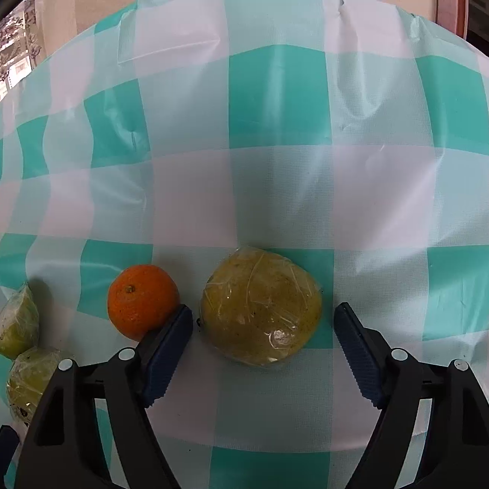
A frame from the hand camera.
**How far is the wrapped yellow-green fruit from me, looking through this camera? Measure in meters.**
0.097

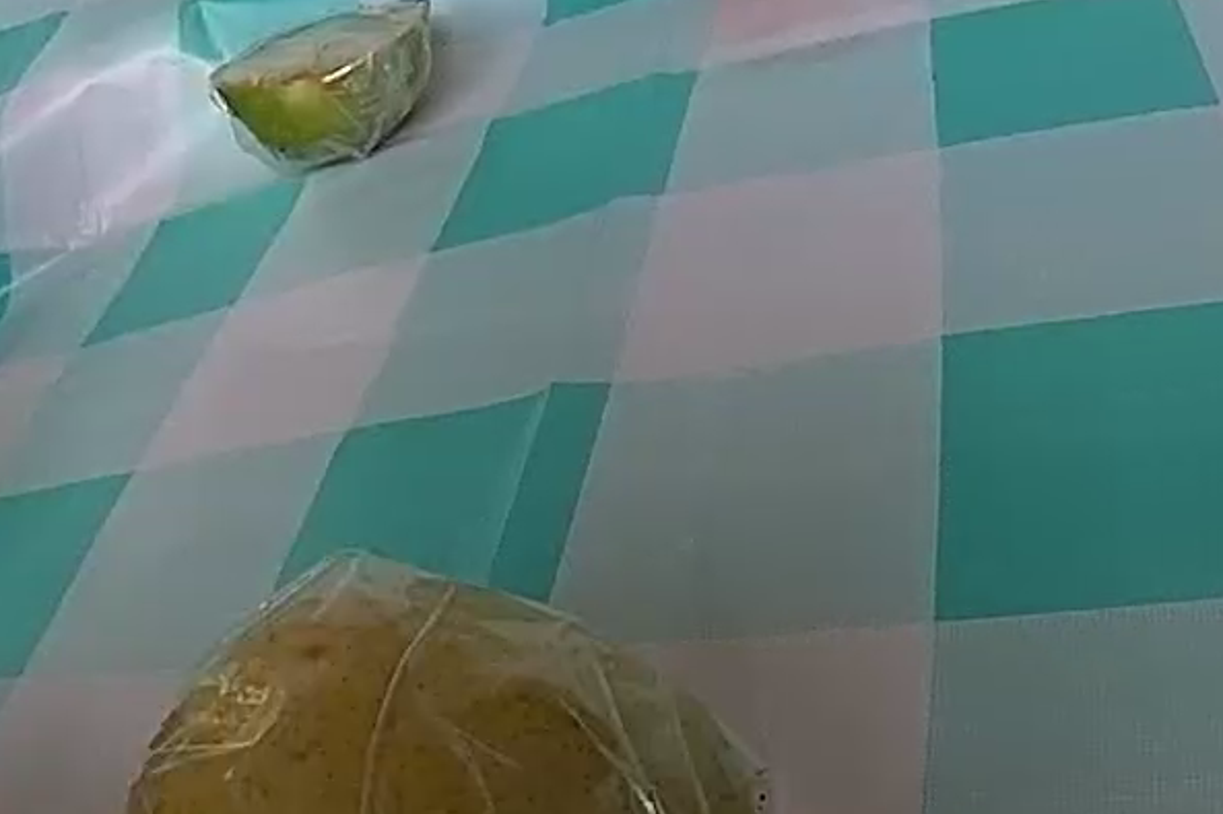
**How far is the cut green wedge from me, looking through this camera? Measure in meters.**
0.306

